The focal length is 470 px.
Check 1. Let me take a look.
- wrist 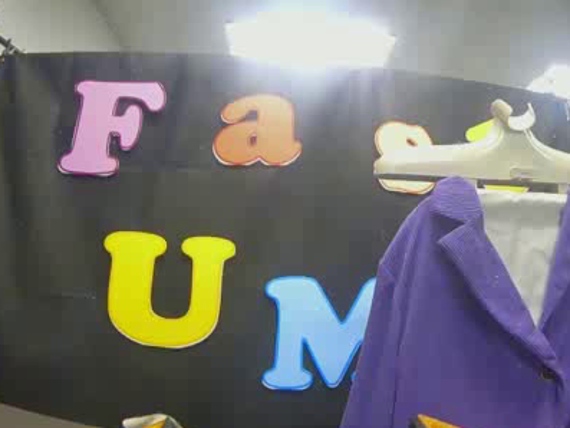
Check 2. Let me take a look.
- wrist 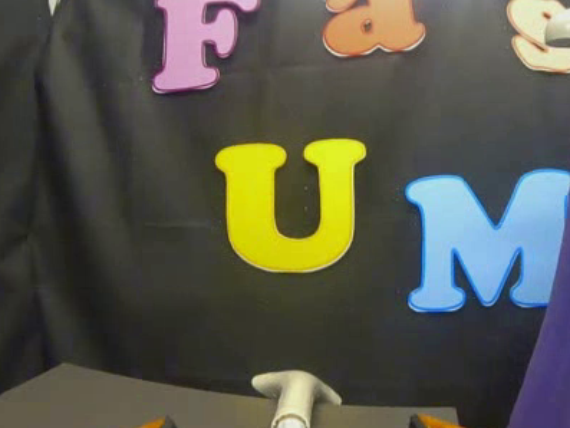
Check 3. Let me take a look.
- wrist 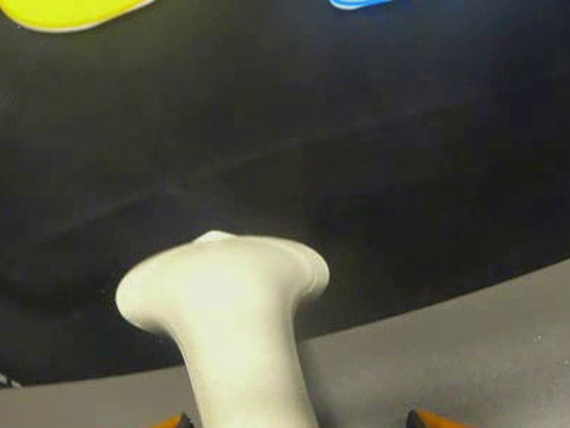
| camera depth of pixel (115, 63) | 0.498 m |
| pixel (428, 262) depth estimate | 0.756 m |
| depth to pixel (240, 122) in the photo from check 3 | 0.578 m |
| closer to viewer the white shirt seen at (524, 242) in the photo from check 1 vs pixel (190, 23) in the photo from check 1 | the white shirt seen at (524, 242) in the photo from check 1 |
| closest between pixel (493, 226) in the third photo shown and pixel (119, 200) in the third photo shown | pixel (119, 200) in the third photo shown |
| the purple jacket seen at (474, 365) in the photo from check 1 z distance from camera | 0.471 m |
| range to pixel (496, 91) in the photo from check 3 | 0.573 m |
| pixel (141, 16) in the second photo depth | 1.000 m |
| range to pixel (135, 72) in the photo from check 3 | 0.512 m |
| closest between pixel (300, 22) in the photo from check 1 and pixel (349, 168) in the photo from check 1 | pixel (349, 168) in the photo from check 1 |
